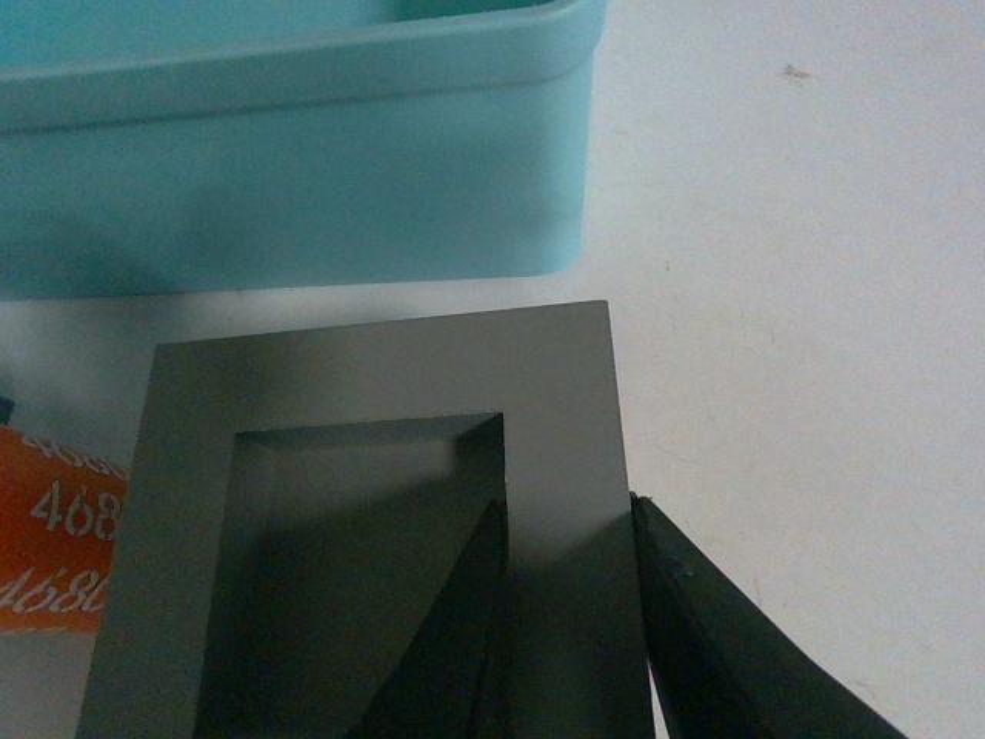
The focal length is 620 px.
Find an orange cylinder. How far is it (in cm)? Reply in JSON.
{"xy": [63, 496], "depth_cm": 14.1}
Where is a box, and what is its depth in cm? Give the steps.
Pixel: (319, 470)
Edges: (122, 527), (630, 520)
Apparent size = sqrt((630 - 122)^2 + (527 - 520)^2) = 508 px
Actual size ≈ 8.6 cm
Depth = focal length * actual size / apparent size = 620 * 8.6 / 508 = 10.5 cm
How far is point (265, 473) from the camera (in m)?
0.11
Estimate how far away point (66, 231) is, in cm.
18.3
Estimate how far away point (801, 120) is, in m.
0.22
